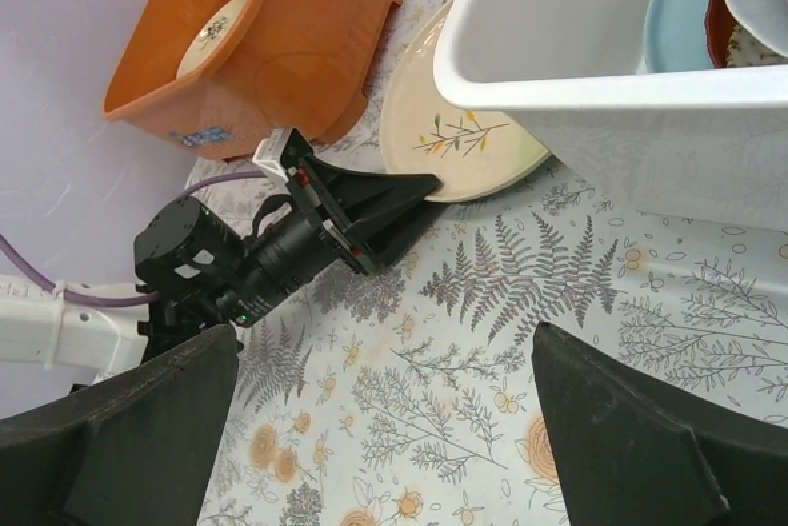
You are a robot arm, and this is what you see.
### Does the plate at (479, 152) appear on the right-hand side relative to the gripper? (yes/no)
yes

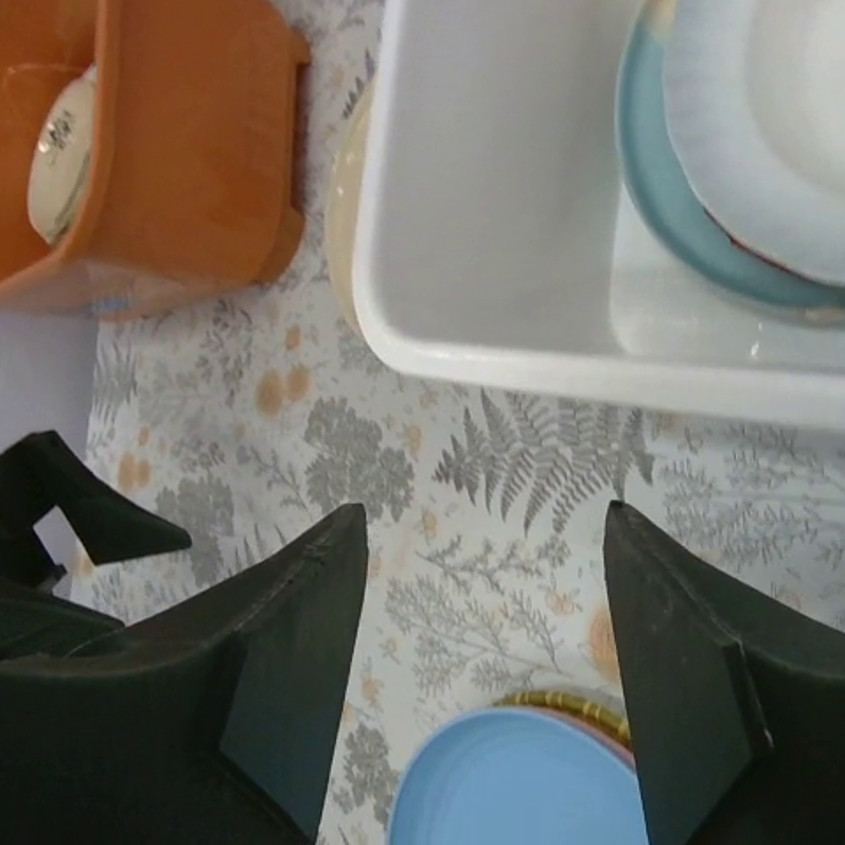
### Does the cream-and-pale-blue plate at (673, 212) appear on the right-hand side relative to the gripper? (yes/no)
yes

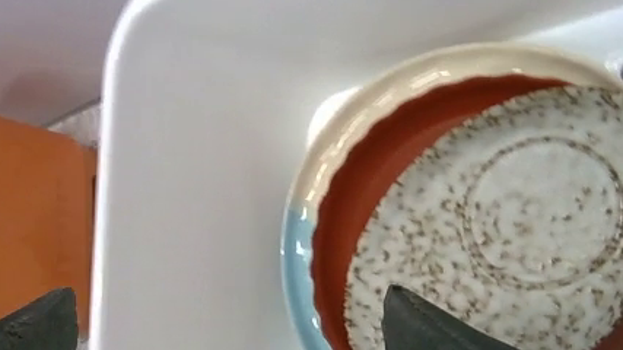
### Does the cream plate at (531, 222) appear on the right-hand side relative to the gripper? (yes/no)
yes

